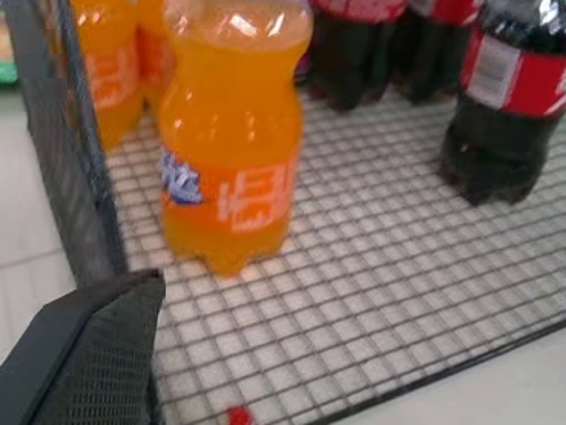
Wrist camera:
I'm checking: the point at column 382, row 332 further than 40 centimetres from the camera? Answer yes or no. no
Depth reading at the point at column 519, row 250? A rough figure will do. Don't use digits. thirty-two centimetres
What's the 3D distance the point at column 519, row 250 to the point at column 267, row 26? A rough figure will do. Don't use digits. eighteen centimetres
